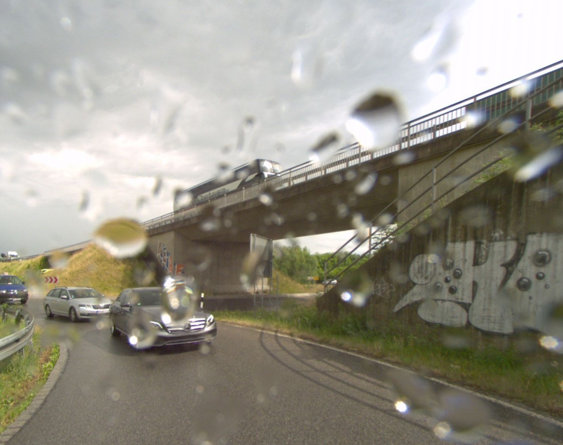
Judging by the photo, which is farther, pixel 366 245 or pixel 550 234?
pixel 366 245

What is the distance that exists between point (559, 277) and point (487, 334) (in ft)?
5.08

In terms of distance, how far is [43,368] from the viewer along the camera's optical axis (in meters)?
5.83

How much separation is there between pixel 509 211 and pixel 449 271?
64.4 inches

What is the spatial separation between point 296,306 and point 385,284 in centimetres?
503

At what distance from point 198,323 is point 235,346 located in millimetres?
1665

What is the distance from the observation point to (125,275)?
2826 cm

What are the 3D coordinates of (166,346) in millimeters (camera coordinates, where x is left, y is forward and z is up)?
(2367, 6351, -2495)

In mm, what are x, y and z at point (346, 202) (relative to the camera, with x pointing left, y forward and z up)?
(-2980, 18383, 894)

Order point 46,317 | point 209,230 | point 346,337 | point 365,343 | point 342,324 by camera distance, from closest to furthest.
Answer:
point 365,343
point 346,337
point 342,324
point 46,317
point 209,230

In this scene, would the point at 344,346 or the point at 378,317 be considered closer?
the point at 344,346

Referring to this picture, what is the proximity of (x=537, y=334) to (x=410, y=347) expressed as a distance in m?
1.99

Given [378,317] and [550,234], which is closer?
[550,234]

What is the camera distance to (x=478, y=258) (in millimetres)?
7724

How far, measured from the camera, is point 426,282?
8.69 metres

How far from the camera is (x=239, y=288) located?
3385 centimetres

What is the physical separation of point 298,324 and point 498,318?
19.3ft

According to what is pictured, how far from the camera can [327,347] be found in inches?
314

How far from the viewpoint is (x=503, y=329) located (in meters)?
7.03

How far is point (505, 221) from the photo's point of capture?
24.3 ft

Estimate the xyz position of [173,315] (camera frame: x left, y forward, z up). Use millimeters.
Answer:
(2423, 7048, -2025)

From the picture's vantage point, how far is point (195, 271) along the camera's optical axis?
3126 cm

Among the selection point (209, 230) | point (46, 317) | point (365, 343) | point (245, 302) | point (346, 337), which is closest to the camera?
point (365, 343)
